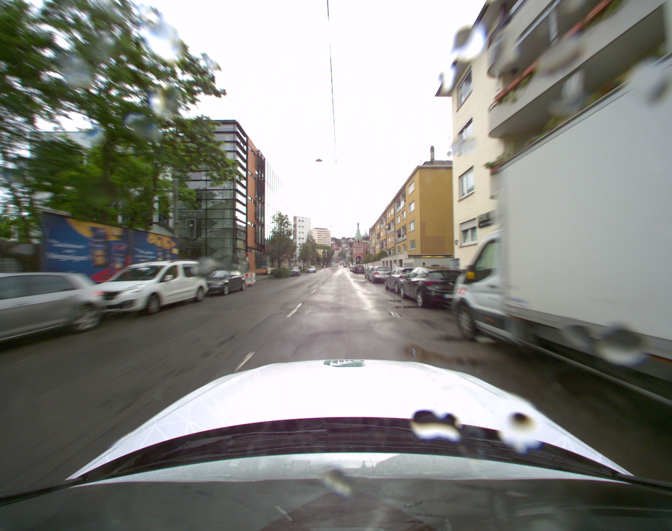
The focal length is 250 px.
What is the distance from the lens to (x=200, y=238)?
2762cm

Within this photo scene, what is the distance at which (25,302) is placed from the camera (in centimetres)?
481

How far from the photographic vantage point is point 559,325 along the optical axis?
287cm

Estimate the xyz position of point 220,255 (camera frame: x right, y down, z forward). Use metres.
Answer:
(-13.04, -0.88, 27.32)

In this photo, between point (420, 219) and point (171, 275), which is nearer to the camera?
point (171, 275)

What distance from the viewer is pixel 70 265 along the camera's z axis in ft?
32.2

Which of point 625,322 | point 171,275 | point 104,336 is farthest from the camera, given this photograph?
point 171,275

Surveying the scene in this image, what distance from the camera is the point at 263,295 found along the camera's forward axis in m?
12.3

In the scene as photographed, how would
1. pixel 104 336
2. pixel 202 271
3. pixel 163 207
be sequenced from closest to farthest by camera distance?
1. pixel 104 336
2. pixel 202 271
3. pixel 163 207

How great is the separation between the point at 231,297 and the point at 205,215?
22517 mm

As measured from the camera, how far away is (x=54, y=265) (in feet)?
30.5

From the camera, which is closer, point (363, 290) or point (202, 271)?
point (202, 271)

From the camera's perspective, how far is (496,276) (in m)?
4.21

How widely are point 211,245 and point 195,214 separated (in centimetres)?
420

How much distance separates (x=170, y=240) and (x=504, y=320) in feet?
58.2

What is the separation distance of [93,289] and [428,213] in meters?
33.2

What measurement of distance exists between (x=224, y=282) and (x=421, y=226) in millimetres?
26873

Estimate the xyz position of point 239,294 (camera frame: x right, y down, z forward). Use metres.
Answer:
(-5.09, 1.53, 12.61)

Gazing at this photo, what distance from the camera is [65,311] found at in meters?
5.50

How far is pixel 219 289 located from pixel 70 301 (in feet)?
23.6

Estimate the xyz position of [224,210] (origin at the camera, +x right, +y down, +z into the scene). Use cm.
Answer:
(-1304, -588, 2825)

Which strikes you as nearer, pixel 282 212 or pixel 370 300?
pixel 370 300

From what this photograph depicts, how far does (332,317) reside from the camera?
23.7 feet
